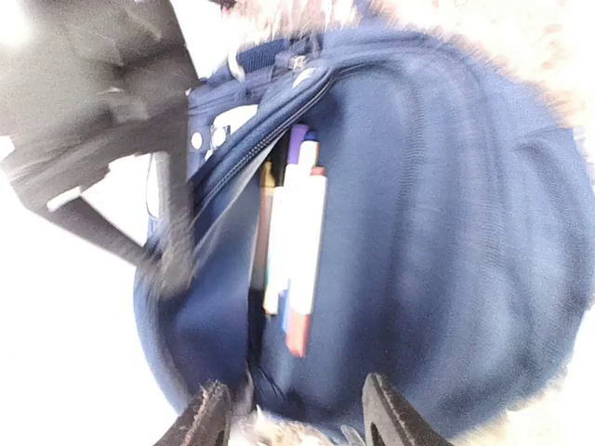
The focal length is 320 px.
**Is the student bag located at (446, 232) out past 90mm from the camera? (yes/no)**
yes

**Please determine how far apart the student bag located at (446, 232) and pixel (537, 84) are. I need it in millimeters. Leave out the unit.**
143

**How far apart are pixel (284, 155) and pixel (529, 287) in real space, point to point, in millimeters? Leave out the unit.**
180

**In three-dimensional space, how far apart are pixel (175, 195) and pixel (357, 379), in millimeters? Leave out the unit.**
144

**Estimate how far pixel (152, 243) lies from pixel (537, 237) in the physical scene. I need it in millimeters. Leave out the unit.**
168

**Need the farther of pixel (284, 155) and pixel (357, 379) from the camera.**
pixel (284, 155)

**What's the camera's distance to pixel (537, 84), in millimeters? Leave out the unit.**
162

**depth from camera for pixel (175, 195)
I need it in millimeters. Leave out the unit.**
102

